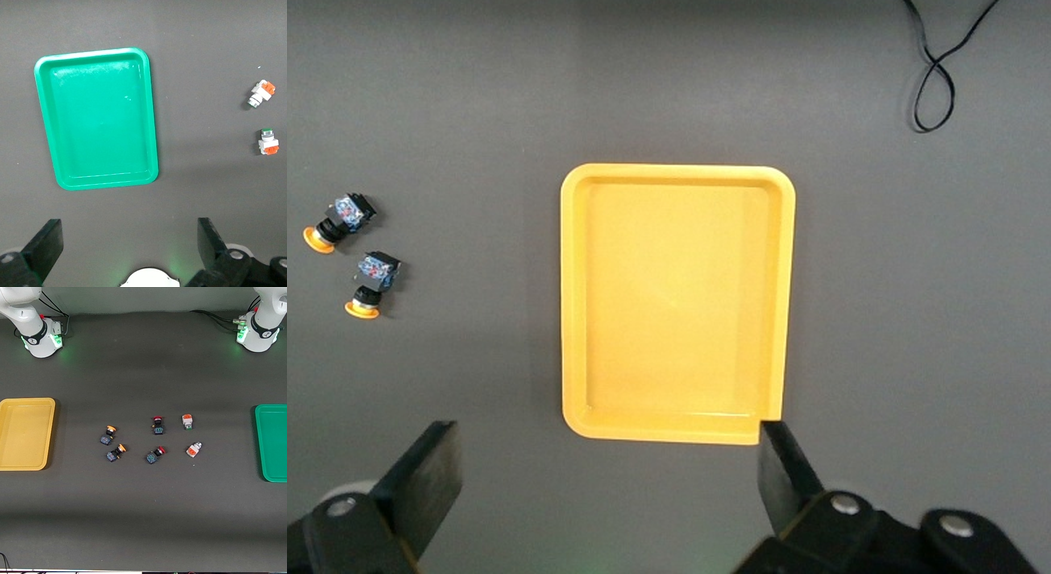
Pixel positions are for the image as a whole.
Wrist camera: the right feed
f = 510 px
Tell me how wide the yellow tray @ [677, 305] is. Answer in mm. Approx. 270 millimetres.
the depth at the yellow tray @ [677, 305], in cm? Approx. 62.8 centimetres.
